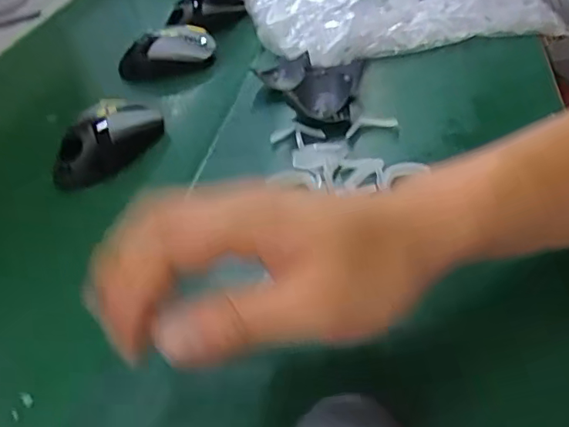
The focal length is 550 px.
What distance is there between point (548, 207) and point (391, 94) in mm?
297

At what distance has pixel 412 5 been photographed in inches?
25.13

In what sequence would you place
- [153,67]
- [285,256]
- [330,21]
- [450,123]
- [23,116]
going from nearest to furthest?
[285,256]
[450,123]
[330,21]
[153,67]
[23,116]

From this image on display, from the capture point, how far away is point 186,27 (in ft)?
2.047

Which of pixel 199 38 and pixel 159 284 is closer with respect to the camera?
pixel 159 284

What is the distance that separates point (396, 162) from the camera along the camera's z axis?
0.425 metres

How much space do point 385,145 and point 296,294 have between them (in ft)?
0.848

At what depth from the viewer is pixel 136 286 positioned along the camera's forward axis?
0.760 ft

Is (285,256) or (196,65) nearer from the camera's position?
(285,256)

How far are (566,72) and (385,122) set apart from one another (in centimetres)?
55.2

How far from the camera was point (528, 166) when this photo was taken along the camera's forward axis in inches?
10.78

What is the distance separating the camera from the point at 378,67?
0.565m

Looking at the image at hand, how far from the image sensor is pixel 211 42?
0.635m

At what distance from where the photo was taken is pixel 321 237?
0.229 metres

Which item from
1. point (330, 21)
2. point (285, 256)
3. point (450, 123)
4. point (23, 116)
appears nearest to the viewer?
point (285, 256)

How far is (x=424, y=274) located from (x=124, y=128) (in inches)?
13.51

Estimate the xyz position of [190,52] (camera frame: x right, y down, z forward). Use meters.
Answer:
(-0.106, -0.182, 0.614)

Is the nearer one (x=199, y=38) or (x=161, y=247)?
(x=161, y=247)

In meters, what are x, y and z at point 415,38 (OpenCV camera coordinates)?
(0.138, -0.184, 0.574)

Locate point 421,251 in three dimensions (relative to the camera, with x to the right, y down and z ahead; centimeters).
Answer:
(6.0, 1.7, 24.1)

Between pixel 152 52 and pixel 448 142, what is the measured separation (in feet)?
1.130

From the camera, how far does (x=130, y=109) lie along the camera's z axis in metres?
0.517

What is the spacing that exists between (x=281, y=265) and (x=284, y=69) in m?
0.367
